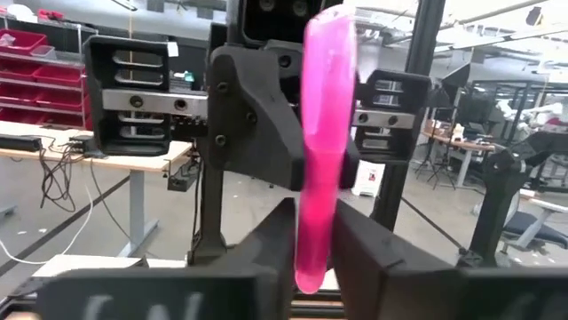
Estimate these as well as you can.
(1) Q: distance between the pink marker at pixel x=319, y=133 and the point at x=35, y=192?
Options: 3.70 m | 7.33 m | 28.71 m | 14.51 m
Solution: 3.70 m
(2) For the point at x=265, y=91 and the point at x=160, y=231, which is farther from the camera?
Options: the point at x=265, y=91 | the point at x=160, y=231
Solution: the point at x=160, y=231
(3) The pink marker at pixel x=319, y=133 — depth?
Options: 0.16 m | 0.32 m | 0.08 m | 0.65 m
Solution: 0.08 m
(4) Give the 3D distance separating the point at x=450, y=108 and the point at x=325, y=196.
Options: 5.41 m | 9.80 m | 17.76 m
Solution: 5.41 m
